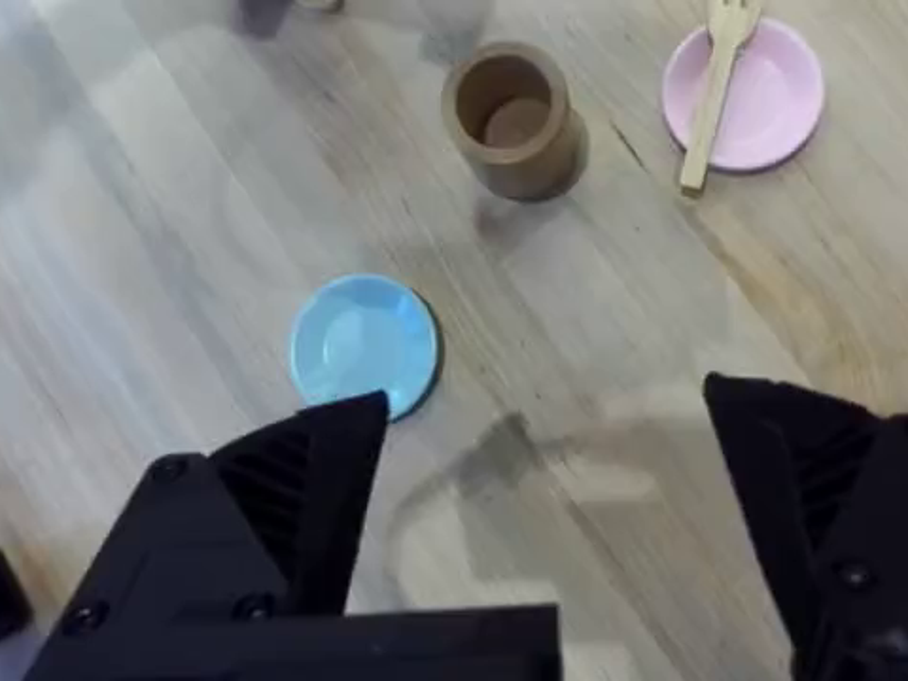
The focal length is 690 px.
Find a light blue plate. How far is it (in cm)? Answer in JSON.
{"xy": [366, 345], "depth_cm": 36.4}
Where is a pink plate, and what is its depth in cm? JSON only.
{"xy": [774, 95], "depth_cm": 34.9}
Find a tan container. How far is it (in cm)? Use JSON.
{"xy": [509, 118], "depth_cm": 36.2}
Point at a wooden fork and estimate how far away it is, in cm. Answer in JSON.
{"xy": [714, 86], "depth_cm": 34.2}
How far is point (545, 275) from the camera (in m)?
0.360
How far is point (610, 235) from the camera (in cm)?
35.8
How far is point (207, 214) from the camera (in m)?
0.384
